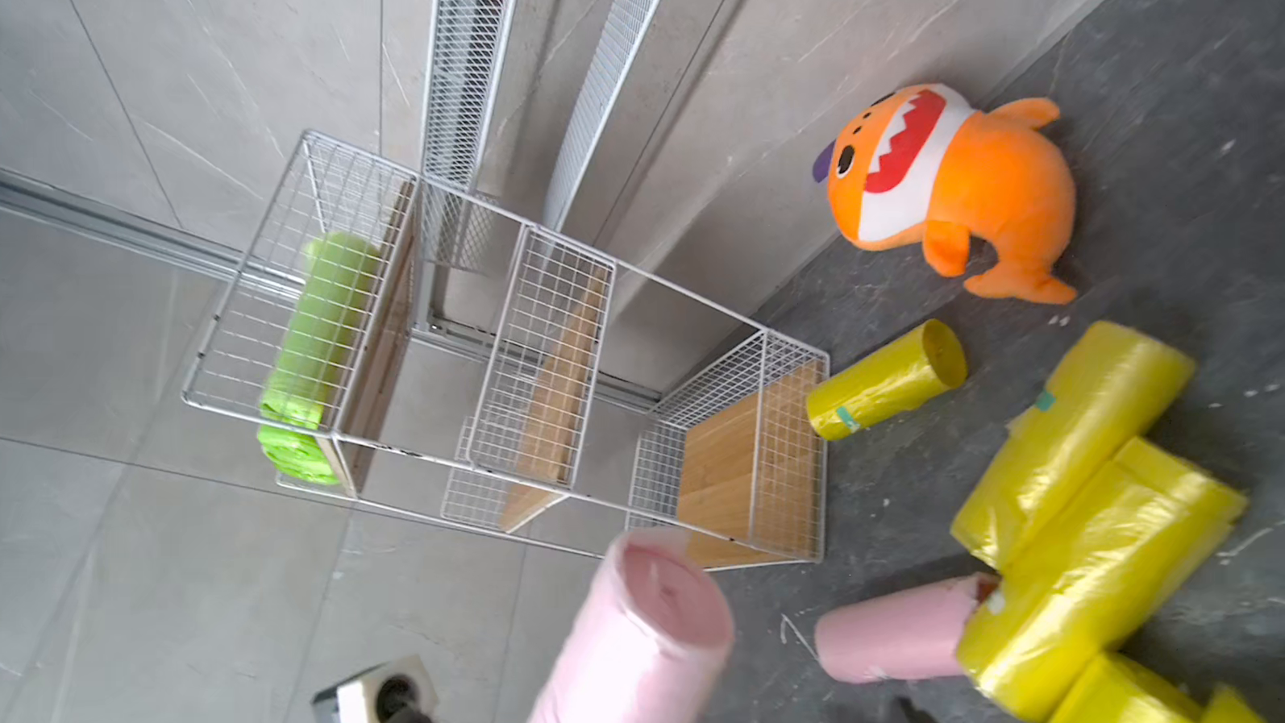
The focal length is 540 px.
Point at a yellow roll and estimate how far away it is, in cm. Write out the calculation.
Location: (916, 367)
Edges: (811, 422), (959, 344)
Apparent size = √((959 − 811)² + (422 − 344)²) = 167 px
Real size ≈ 13.1 cm
Depth = focal length × real size ÷ apparent size = 540 × 13.1 ÷ 167 = 42.4 cm
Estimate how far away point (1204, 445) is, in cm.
27.0
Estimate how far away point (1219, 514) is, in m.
0.237
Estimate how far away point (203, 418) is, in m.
0.718
